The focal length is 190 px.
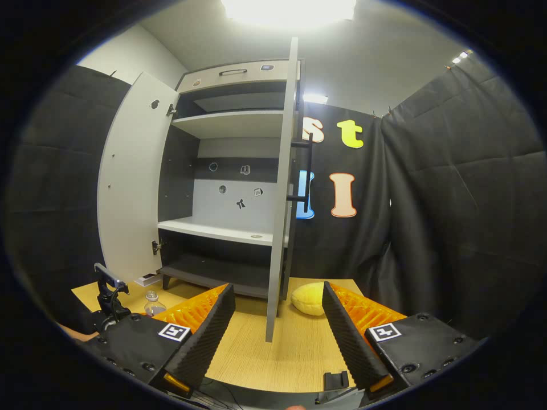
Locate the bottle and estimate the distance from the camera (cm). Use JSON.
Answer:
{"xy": [153, 306], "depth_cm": 33.9}

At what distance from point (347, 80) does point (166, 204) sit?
2318 mm

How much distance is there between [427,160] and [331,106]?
821 mm

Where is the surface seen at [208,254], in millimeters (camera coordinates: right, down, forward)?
(-326, 282, 843)

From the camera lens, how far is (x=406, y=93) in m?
1.35

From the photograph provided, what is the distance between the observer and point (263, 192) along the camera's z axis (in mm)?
864

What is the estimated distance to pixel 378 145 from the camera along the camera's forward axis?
3.569 feet

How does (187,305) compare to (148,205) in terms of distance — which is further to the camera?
(148,205)

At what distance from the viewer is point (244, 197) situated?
0.87 m

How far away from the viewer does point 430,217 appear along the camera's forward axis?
67.3 centimetres

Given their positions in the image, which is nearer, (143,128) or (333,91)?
(143,128)

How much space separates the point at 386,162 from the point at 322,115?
58.0 centimetres

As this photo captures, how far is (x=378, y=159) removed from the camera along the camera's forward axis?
1.08 m

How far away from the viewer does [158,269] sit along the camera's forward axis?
60.4cm

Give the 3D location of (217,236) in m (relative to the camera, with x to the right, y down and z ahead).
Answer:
(-0.198, 0.126, 0.611)

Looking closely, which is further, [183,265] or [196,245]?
[196,245]

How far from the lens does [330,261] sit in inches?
42.36

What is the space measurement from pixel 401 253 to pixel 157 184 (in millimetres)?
1321
